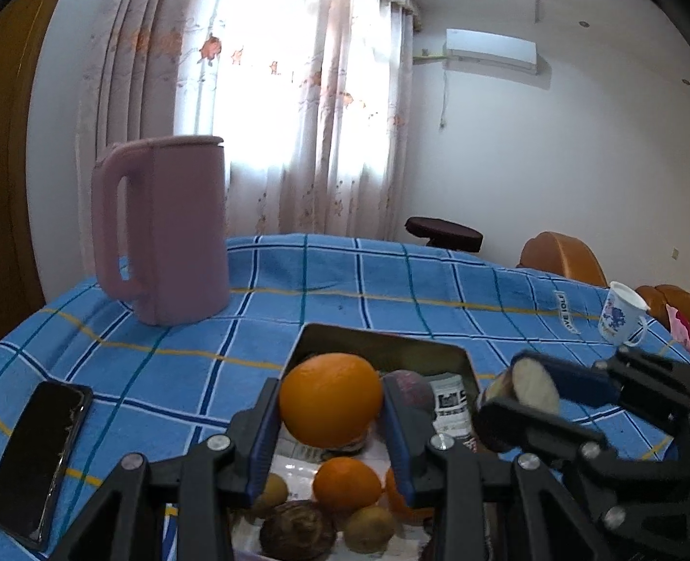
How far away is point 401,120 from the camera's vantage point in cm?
217.6

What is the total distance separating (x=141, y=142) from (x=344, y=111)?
5.196 ft

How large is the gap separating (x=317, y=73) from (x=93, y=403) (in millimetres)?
1472

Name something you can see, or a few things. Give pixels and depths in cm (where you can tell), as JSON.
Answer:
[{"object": "purplish fruit", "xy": [410, 389]}, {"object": "pink jug", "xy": [164, 231], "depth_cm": 26.8}, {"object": "rectangular metal tray", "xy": [383, 344], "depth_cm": 25.7}, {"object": "white printed mug", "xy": [624, 314]}, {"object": "black phone", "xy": [40, 462]}, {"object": "dark round fruit", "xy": [298, 532], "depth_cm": 10.6}]

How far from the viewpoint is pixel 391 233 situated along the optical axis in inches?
99.43

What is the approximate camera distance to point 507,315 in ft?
1.376

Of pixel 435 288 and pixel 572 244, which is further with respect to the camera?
pixel 572 244

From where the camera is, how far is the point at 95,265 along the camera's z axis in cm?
21.1

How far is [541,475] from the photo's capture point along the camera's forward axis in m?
0.053

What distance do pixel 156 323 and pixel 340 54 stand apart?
1.640 meters

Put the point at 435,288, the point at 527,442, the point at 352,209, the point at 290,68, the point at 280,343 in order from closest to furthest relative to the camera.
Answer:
the point at 527,442
the point at 280,343
the point at 435,288
the point at 290,68
the point at 352,209

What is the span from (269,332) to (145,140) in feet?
0.804

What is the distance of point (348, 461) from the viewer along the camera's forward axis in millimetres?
138

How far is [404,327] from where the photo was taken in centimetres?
35.8

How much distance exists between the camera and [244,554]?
0.076m

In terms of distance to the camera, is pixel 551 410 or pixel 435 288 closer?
pixel 551 410

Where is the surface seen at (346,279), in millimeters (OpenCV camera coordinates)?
(3, -2, 426)

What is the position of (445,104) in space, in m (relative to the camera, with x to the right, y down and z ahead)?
(0.890, -1.567, 2.194)
